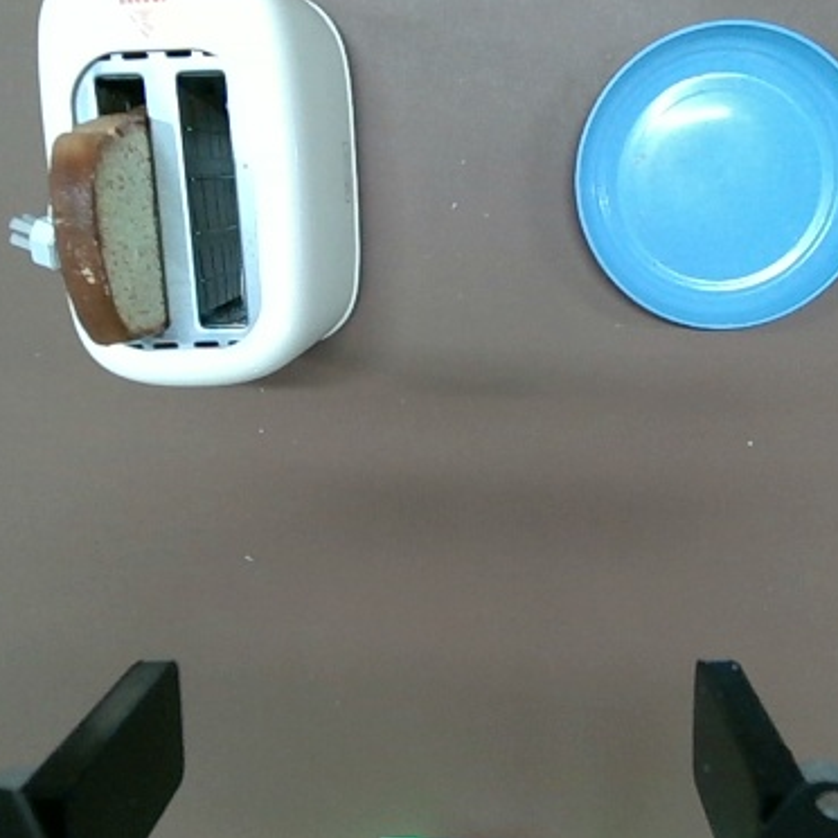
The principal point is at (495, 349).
Q: With x right, y up, z backward as the camera axes, give the position of the toaster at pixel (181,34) relative to the gripper's fingertips in m.
A: (-0.143, 0.216, -0.259)
Q: Please determine the vector pointing from the gripper's fingertips to the bread slice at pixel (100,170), with components in m along the camera axes (x right, y up, z backward).
A: (-0.164, 0.141, -0.218)
